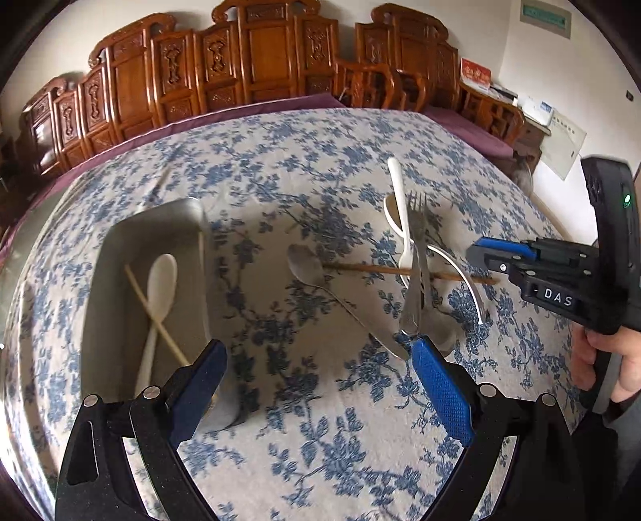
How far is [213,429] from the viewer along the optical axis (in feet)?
0.458

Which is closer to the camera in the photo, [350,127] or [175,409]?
[175,409]

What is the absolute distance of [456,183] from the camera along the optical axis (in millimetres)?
355

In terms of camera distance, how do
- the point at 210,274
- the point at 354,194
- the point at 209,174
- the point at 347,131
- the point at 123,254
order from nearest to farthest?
the point at 210,274 < the point at 123,254 < the point at 354,194 < the point at 209,174 < the point at 347,131

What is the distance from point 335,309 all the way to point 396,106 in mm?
770

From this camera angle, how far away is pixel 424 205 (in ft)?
1.011

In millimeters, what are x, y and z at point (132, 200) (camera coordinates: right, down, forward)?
(-310, -118, 307)

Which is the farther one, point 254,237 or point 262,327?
point 254,237

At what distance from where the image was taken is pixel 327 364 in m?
0.182

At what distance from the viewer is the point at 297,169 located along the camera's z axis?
0.345 metres

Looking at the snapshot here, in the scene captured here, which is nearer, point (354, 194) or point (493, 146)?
point (354, 194)

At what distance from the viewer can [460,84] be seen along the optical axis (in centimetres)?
100.8

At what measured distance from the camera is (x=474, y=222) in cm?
29.6

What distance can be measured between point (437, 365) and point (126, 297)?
28.0 cm

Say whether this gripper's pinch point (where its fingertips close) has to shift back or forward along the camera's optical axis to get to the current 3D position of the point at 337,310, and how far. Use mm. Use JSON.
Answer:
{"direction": "forward", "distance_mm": 81}

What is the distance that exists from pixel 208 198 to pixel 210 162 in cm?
11.6

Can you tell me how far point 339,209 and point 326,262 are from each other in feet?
0.282

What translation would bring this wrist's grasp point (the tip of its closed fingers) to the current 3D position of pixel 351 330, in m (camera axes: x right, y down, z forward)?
(0.027, 0.013, 0.070)

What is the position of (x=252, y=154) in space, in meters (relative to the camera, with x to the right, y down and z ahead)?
(-0.115, -0.203, 0.377)

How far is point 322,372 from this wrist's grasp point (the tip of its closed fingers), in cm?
6.4

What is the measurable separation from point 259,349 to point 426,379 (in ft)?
0.443

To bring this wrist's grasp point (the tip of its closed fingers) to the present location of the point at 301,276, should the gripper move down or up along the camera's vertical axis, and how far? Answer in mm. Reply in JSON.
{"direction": "up", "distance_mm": 31}

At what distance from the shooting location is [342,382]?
0.572ft

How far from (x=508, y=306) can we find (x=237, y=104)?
127.9cm

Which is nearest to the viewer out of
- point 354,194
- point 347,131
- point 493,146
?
point 354,194

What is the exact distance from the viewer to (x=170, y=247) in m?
0.242

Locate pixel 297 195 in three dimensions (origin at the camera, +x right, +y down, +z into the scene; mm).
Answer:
(-29, -99, 306)
